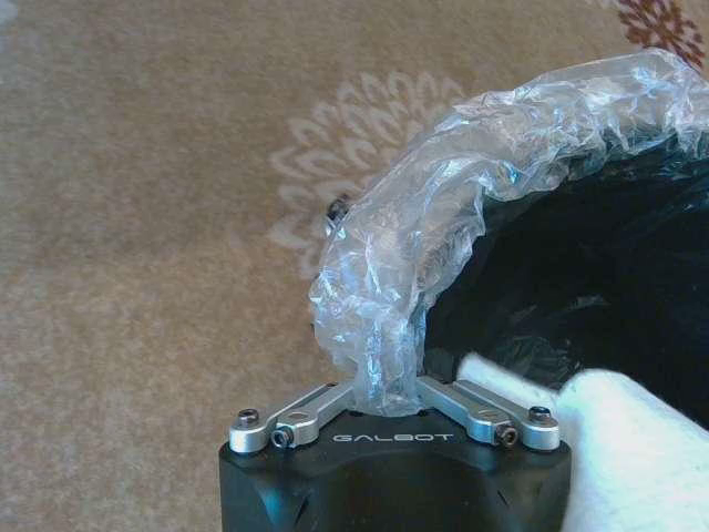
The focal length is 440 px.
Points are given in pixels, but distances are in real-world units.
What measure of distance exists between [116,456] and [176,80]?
0.429m

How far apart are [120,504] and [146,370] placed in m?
0.119

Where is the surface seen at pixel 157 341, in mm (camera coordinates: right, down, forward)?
(-202, 71, 441)

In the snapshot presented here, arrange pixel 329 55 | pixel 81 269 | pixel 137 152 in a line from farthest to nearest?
pixel 329 55, pixel 137 152, pixel 81 269

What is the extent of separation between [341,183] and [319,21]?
0.855ft

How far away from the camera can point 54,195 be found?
17.95 inches

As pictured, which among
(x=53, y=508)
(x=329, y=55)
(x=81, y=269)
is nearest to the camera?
(x=53, y=508)

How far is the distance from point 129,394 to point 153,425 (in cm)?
3.8

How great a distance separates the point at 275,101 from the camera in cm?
56.5

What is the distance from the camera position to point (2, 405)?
390mm

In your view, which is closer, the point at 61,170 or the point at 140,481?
the point at 140,481

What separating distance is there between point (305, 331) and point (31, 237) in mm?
294

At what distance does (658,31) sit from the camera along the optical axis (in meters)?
0.857

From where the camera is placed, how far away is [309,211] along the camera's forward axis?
20.93 inches

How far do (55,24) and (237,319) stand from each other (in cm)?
41.6

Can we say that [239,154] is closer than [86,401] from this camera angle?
No

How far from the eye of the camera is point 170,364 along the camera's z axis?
43.8cm

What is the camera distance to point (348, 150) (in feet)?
1.883

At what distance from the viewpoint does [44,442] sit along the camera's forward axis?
0.390 meters

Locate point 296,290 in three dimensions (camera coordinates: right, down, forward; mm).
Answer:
(-69, 21, 497)

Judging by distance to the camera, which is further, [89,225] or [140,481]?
[89,225]

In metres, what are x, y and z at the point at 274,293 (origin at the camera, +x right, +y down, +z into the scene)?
(-0.092, 0.023, 0.489)

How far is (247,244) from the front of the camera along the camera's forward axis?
0.497m
